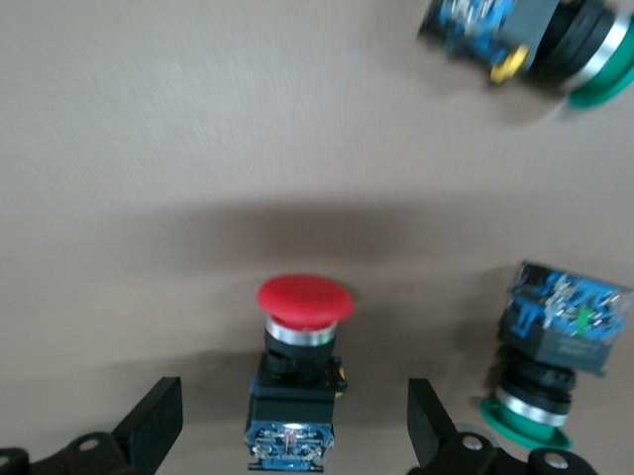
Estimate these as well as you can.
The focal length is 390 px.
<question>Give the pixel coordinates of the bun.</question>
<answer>I can't tell, because I don't see any bun.</answer>
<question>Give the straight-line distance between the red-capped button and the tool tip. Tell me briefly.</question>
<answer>Measured from the fingertips, the red-capped button is 0.02 m away.</answer>
